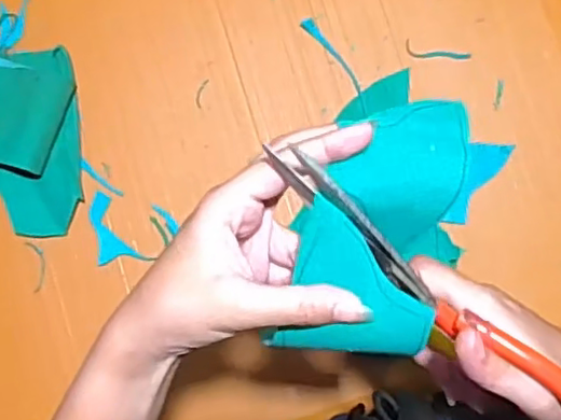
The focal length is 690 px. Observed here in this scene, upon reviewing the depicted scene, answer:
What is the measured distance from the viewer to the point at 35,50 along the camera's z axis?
61.2cm

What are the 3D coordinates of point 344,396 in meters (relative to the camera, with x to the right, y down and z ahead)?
(0.052, 0.152, 0.558)

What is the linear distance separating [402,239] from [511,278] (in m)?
0.298

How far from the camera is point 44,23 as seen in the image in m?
0.619

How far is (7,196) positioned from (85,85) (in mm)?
119

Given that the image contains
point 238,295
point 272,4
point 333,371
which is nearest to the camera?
point 238,295

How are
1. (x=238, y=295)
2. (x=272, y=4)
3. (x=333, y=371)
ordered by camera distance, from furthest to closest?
(x=272, y=4)
(x=333, y=371)
(x=238, y=295)

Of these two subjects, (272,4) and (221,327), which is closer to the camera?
(221,327)

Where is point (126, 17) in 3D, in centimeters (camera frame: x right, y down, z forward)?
(-14.0, -17.5, 62.1)

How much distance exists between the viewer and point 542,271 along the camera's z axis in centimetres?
58.2

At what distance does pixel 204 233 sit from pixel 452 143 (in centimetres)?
12.0

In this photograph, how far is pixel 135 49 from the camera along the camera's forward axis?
2.010 ft

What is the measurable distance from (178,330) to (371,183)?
107 millimetres

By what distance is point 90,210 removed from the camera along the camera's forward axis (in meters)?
0.588

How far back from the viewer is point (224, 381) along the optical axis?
0.563 meters

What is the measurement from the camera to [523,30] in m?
0.598

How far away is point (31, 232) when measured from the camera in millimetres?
576

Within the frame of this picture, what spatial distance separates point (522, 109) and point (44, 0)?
438 millimetres

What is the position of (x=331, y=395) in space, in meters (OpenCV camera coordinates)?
(0.042, 0.152, 0.561)

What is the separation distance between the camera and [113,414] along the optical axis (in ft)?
1.056

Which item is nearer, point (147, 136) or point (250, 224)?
point (250, 224)

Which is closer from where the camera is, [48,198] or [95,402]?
[95,402]

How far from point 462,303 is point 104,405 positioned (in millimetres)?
180
